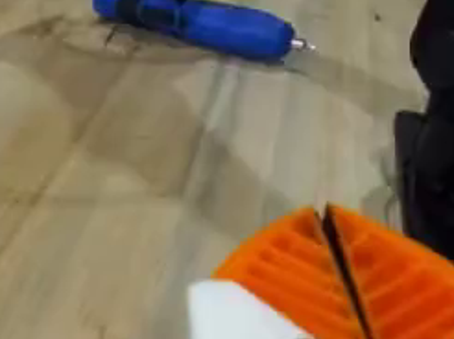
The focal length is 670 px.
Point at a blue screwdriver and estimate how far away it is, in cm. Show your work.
Position in the image: (194, 23)
Edge pixels: (92, 2), (311, 46)
Apparent size = sqrt((311 - 92)^2 + (46 - 2)^2) = 223 px
Physical size ≈ 22.8 cm
Depth = focal length * physical size / apparent size = 670 * 22.8 / 223 = 68.5 cm
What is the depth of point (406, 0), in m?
0.836
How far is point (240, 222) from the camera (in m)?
0.451
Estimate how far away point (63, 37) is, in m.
0.655
